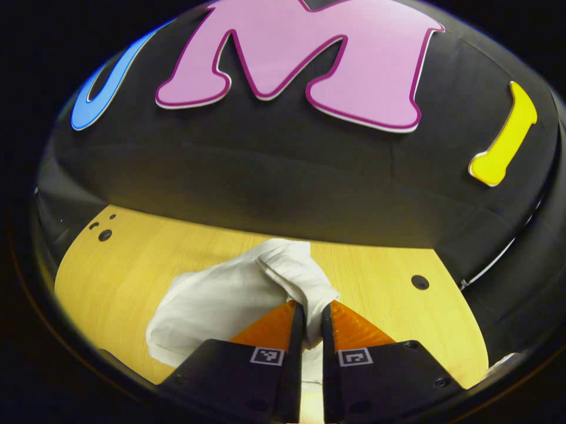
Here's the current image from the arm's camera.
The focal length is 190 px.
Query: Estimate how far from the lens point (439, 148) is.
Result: Maybe 189 millimeters.
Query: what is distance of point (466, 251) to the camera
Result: Point (466, 251) sits about 373 millimeters away.
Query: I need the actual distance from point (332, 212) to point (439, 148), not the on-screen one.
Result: Estimated: 224 millimeters.
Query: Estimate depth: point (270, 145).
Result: Approximately 236 millimeters.
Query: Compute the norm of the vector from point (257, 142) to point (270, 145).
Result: I get 18 millimeters.
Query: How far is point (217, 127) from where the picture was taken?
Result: I'd estimate 219 millimeters.
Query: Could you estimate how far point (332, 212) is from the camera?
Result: About 332 millimeters from the camera.
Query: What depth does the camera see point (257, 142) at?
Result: Approximately 234 millimeters.
